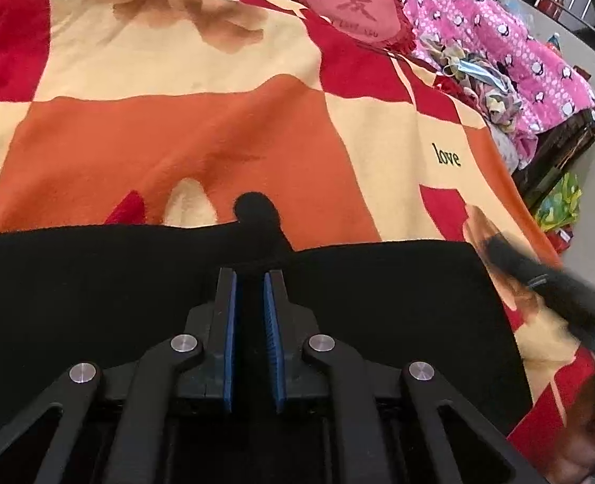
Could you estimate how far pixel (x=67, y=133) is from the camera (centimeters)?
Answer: 15.0 cm
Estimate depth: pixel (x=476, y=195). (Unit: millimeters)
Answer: 343 mm
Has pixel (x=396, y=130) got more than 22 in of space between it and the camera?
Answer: No
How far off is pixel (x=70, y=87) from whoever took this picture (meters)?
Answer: 0.172 m
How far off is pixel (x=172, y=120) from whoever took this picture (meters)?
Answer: 0.184 m
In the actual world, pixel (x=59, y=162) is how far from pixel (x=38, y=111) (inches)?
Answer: 2.3 in
